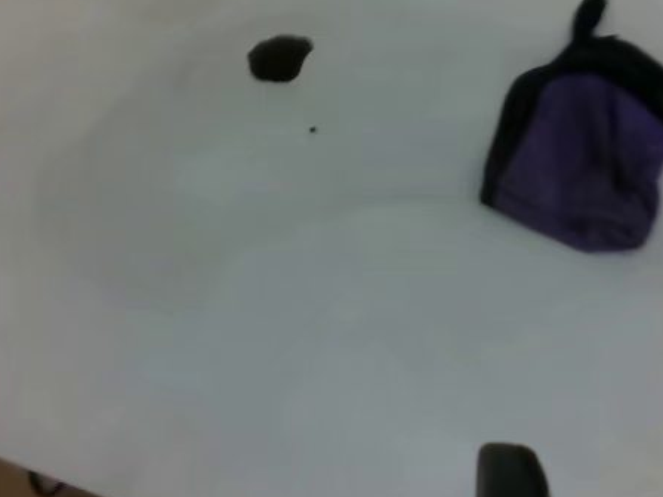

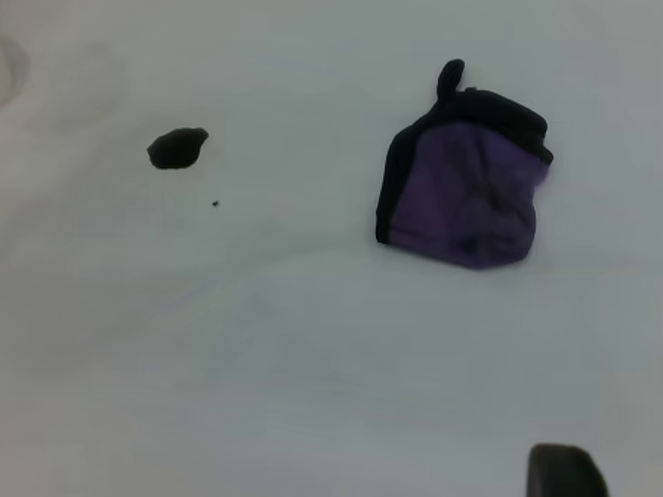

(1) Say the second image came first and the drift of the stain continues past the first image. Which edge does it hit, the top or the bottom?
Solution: the top
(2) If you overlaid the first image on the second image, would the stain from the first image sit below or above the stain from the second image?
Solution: above
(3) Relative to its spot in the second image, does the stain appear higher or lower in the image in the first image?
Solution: higher
